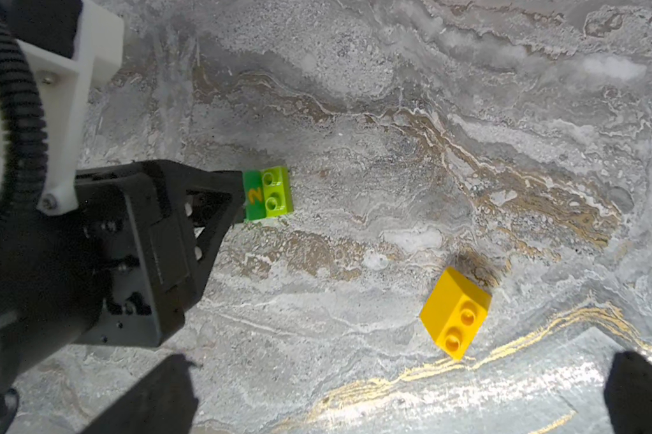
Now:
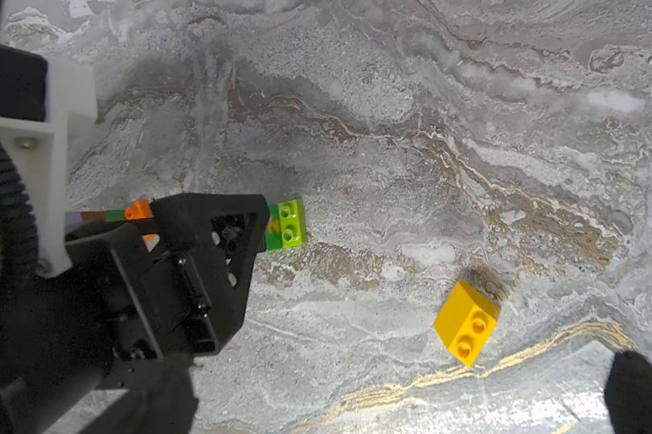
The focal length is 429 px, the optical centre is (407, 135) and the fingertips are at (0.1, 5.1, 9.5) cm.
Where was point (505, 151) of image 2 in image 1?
[493, 126]
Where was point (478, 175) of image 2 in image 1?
[465, 153]
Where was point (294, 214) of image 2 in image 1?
[278, 182]
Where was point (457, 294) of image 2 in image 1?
[445, 282]
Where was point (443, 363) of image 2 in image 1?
[431, 355]
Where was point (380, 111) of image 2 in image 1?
[358, 87]
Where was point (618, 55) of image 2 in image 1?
[616, 16]
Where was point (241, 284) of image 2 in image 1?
[205, 259]
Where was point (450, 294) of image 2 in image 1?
[437, 282]
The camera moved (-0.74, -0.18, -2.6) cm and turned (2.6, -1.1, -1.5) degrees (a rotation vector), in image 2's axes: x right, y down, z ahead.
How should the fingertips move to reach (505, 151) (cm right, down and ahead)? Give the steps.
In image 1: (493, 126)
Lens distortion: small
With the camera's turn undone = (493, 126) rotated by (-2.6, 1.1, 1.5) degrees = (502, 148)
Shift in x = 502 − 505 = -3 px, too small to triangulate
Depth ≈ 29.4 cm
Right of the camera = (x − centre x) × depth / focal length = (505 − 407) × 29.4 / 429 = 6.7 cm
Down from the camera = (y − centre y) × depth / focal length = (151 − 135) × 29.4 / 429 = 1.1 cm
Offset = (right, down, depth) − fingertips = (6.7, 1.1, 29.4) − (0.1, 5.1, 9.5) = (6.6, -4.0, 19.9) cm
Between the fingers? no
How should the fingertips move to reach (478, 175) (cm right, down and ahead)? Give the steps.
In image 1: (465, 153)
Lens distortion: small
With the camera's turn undone = (465, 153) rotated by (-2.6, 1.1, 1.5) degrees = (473, 174)
Shift in x = 473 − 478 = -5 px, too small to triangulate
Depth ≈ 29.7 cm
Right of the camera ≈ 5.0 cm
Down from the camera ≈ 2.6 cm
Offset = (right, down, depth) − fingertips = (5.0, 2.6, 29.7) − (0.1, 5.1, 9.5) = (4.9, -2.5, 20.2) cm
Between the fingers? no
